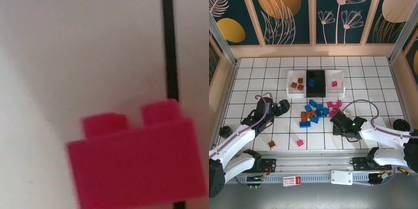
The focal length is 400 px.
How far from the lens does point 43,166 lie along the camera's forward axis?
13.2 cm

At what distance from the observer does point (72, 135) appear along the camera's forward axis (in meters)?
0.130

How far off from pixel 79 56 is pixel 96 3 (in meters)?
0.017

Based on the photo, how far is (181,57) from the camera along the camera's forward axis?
0.404ft

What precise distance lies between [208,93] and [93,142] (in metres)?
0.044

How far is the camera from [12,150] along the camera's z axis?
0.442ft

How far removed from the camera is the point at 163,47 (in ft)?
0.409

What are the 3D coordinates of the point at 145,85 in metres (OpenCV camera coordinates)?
(0.013, -0.006, 0.125)

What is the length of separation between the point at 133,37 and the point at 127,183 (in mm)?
51

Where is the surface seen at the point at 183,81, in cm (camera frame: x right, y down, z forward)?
(2.4, -0.7, 12.3)

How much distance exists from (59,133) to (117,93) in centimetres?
2.3

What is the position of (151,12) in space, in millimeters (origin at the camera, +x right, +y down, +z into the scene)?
(15, -28, 126)

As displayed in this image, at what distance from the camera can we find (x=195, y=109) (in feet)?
0.398

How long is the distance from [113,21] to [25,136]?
1.80 inches

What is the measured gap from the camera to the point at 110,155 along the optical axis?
0.095 m

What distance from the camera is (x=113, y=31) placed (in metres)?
0.128

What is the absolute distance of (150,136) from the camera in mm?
94
